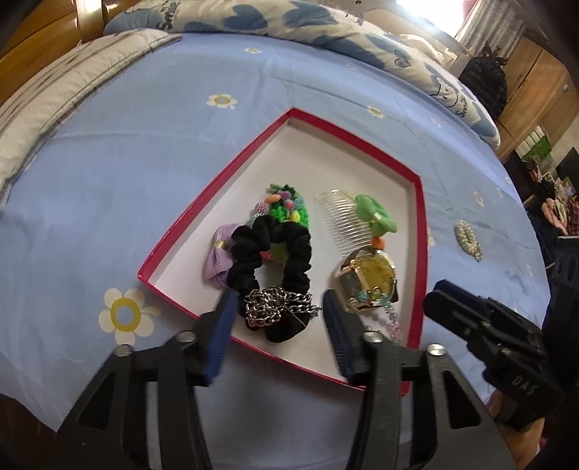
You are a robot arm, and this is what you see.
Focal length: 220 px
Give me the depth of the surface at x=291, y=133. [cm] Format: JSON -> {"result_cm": 28.1}
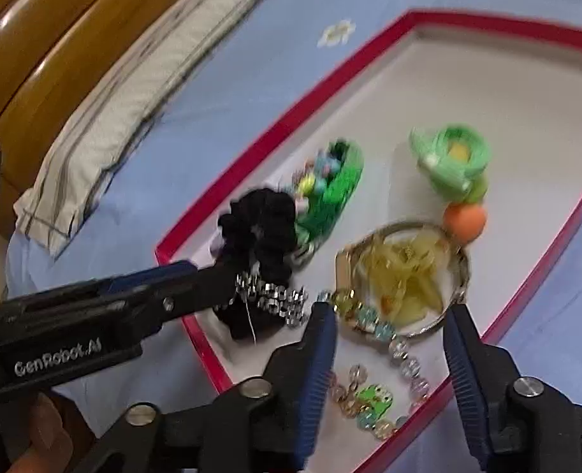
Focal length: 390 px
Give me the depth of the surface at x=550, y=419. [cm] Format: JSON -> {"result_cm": 5.8}
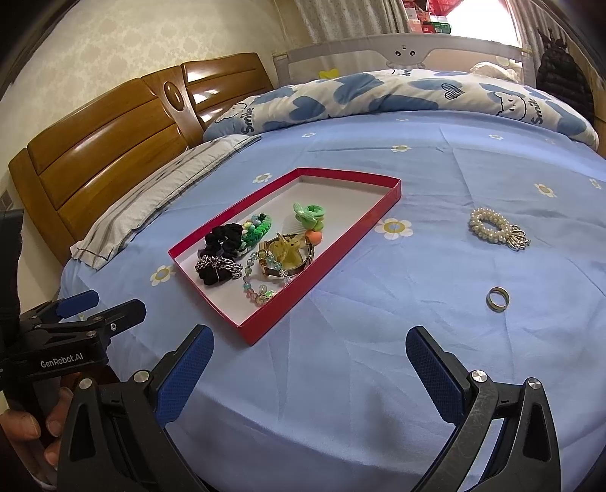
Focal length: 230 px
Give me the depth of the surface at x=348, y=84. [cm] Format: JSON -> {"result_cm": 74.5}
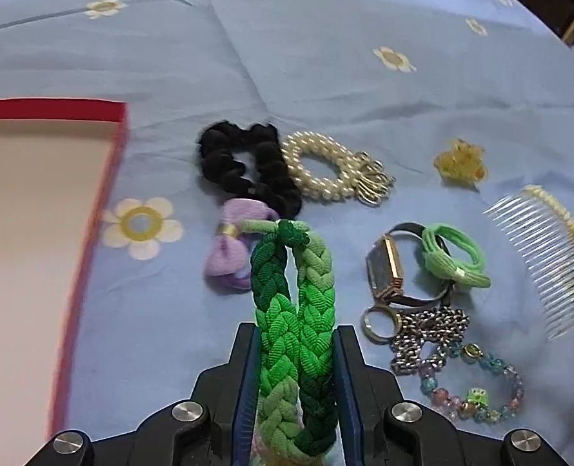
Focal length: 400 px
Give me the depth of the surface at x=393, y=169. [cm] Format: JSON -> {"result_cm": 30.4}
